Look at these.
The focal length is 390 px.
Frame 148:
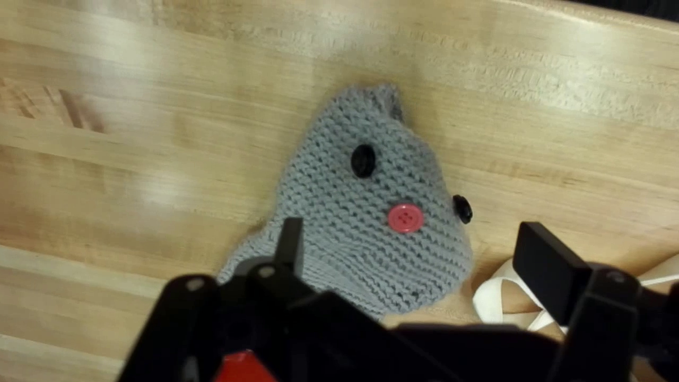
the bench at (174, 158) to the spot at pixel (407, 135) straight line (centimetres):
16.8
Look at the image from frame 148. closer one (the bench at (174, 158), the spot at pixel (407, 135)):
spot at pixel (407, 135)
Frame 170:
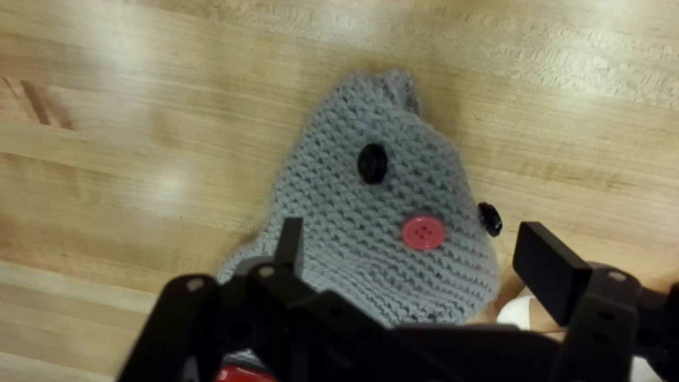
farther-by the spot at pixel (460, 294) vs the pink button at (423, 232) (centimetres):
2.7
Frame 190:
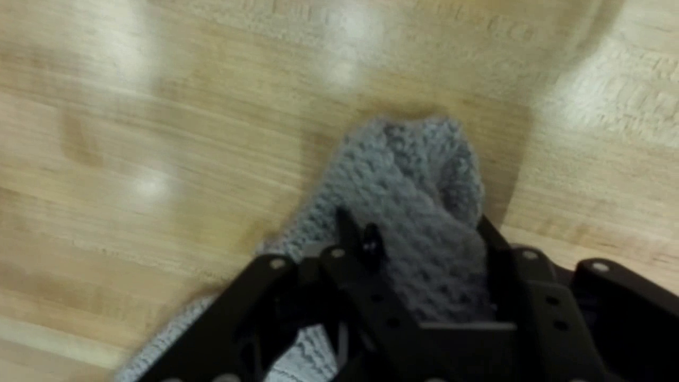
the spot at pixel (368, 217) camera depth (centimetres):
14.6
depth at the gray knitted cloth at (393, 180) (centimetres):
14.2
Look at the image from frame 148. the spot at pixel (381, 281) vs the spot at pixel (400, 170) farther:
spot at pixel (381, 281)
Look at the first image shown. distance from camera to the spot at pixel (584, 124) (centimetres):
22.9
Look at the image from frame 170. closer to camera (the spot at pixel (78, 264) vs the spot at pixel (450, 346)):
spot at pixel (450, 346)
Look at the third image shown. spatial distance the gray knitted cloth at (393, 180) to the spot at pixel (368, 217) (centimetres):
1.7
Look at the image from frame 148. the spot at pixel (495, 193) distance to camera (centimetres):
25.8
